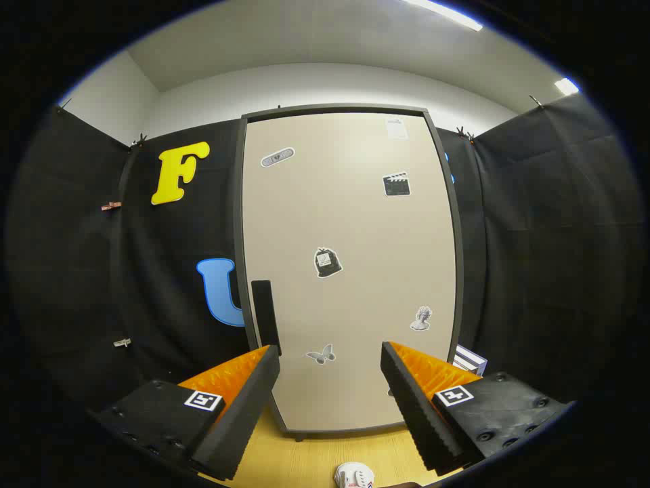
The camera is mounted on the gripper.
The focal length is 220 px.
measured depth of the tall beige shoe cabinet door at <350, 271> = 279 mm
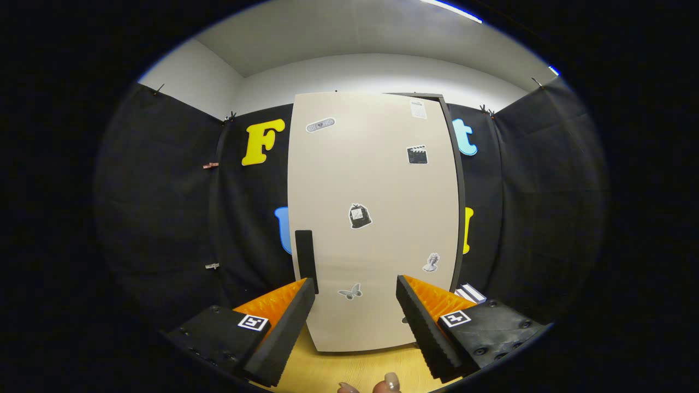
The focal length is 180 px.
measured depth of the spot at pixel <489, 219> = 771 mm
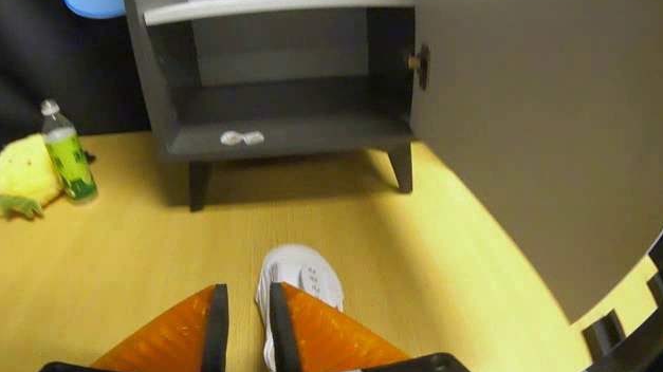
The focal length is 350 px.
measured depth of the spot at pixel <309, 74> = 653 mm
